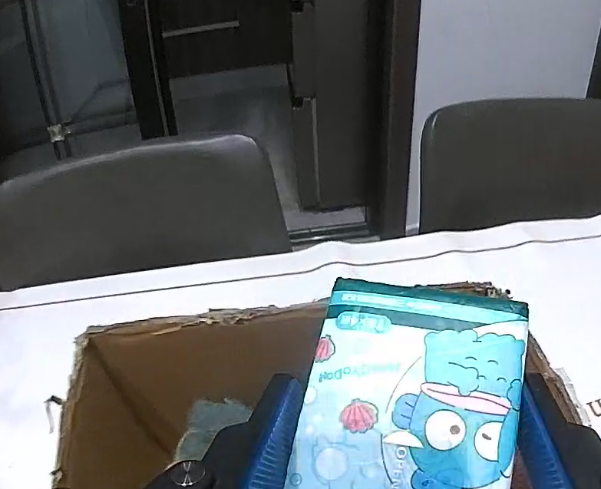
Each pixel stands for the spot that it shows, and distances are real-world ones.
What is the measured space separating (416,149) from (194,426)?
1.25 meters

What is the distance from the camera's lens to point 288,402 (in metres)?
0.10

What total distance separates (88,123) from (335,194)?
915 millimetres

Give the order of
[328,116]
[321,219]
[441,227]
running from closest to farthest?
1. [441,227]
2. [328,116]
3. [321,219]

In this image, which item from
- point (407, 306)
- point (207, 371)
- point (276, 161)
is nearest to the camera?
point (407, 306)

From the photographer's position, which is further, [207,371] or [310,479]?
[207,371]

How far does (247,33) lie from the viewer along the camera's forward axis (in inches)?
113.17

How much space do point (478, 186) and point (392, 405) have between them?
0.49 metres

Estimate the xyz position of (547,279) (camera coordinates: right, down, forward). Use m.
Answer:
(0.253, 0.035, 0.438)

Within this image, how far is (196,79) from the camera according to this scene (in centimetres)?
308.9

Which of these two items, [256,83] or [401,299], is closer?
[401,299]

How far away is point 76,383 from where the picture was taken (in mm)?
215

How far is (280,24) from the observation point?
9.339 feet

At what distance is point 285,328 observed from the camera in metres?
0.24

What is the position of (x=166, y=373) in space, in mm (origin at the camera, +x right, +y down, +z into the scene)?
(-80, 72, 259)

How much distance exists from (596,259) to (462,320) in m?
0.45

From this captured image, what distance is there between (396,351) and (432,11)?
3.987 feet

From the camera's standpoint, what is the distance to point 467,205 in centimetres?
53.9

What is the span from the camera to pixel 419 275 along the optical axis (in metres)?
0.46

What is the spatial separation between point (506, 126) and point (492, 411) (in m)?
0.52

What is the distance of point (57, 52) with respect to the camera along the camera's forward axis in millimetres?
1180

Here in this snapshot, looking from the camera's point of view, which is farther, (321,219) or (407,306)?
(321,219)

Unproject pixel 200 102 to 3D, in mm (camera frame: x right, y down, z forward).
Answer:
(-643, -866, 2797)
